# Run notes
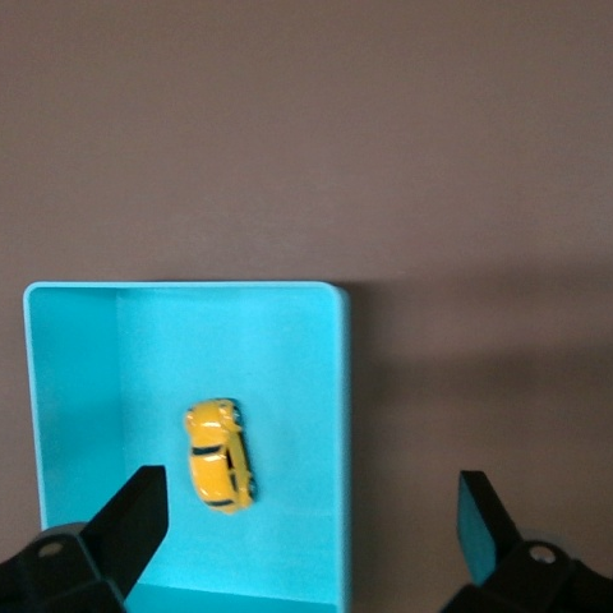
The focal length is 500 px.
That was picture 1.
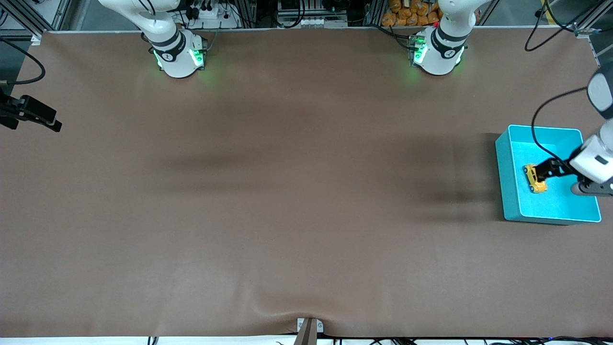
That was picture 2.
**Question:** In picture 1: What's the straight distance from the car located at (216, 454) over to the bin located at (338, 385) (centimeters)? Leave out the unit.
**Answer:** 15.8

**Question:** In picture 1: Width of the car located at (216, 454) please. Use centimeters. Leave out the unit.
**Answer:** 4.9

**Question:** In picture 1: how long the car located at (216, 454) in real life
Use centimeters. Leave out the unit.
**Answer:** 10.4

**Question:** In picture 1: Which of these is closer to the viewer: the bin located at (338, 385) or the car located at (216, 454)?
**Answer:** bin

